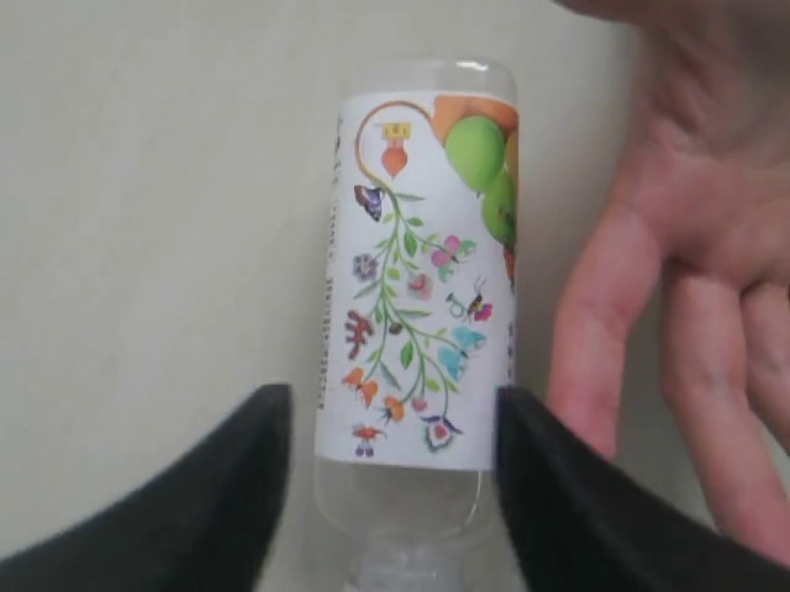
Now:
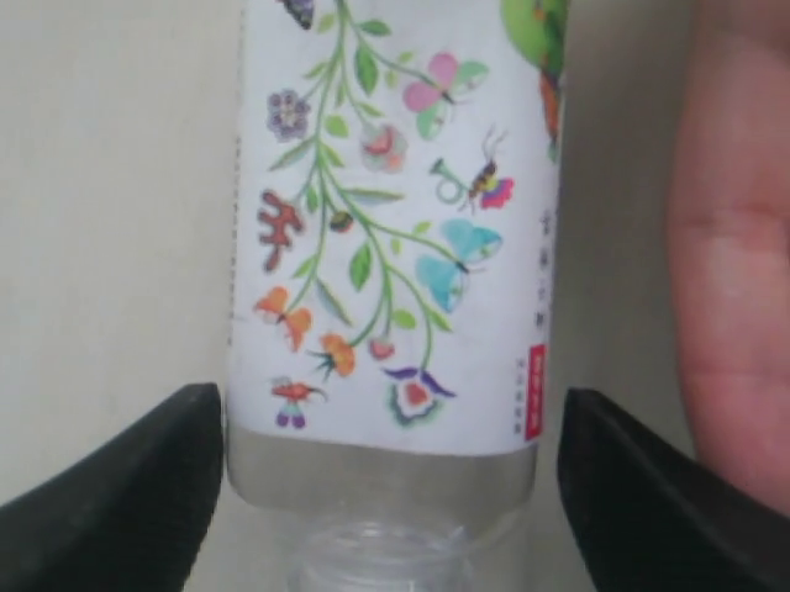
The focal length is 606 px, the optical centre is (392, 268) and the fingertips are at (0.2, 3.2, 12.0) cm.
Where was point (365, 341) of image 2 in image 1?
[410, 399]
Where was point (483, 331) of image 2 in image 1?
[477, 392]
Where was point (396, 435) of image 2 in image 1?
[429, 459]
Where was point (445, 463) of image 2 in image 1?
[457, 477]
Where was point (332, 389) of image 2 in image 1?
[390, 430]
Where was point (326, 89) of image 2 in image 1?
[387, 253]
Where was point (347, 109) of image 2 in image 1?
[399, 264]
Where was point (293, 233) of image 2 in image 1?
[367, 335]
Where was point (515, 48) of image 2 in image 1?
[490, 233]
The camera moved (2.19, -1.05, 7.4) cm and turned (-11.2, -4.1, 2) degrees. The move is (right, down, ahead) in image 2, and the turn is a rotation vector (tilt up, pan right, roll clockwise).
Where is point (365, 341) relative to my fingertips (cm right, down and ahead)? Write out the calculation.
In image 1: (410, 399)
Lens distortion: small
With the camera's turn undone = (410, 399) rotated by (11.2, 4.1, -2) degrees = (455, 277)
Parallax in x = 455 - 365 = 90 px
Pixels from centre = 455 - 392 = 63 px
Depth = (focal length * move right - pixels from centre * move ahead) / parallax = (606 * 2.19 - 63 * 7.4) / 90 = (1327.14 - 466.2) / 90 = 860.94 / 90 = 9.6 cm
Right of the camera = (x - centre x) * depth / focal length = (365 - 392) * 9.6 / 606 = -0.4 cm
Down from the camera = (y - centre y) * depth / focal length = (341 - 268) * 9.6 / 606 = 1.2 cm
Offset = (right, down, depth) - fingertips = (-0.4, 1.2, 9.6) - (0.2, 3.2, 12.0) = (-0.6, -2.0, -2.4) cm
Is that point where the fingertips would close? no
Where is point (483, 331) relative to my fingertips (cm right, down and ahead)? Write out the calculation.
In image 1: (477, 392)
Lens distortion: small
With the camera's turn undone = (477, 392) rotated by (11.2, 4.1, -2) degrees = (522, 269)
Parallax in y = 269 - 331 = -62 px
Pixels from centre = 269 - 268 = 1 px
Depth = (focal length * move down - pixels from centre * move ahead) / parallax = (606 * (-1.05) - 1 * 7.4) / (-62) = (-636.3 - 7.4) / (-62) = -643.7 / (-62) = 10.4 cm
Right of the camera = (x - centre x) * depth / focal length = (483 - 392) * 10.4 / 606 = 1.6 cm
Down from the camera = (y - centre y) * depth / focal length = (331 - 268) * 10.4 / 606 = 1.1 cm
Offset = (right, down, depth) - fingertips = (1.6, 1.1, 10.4) - (0.2, 3.2, 12.0) = (1.4, -2.1, -1.6) cm
Is that point where the fingertips would close? no
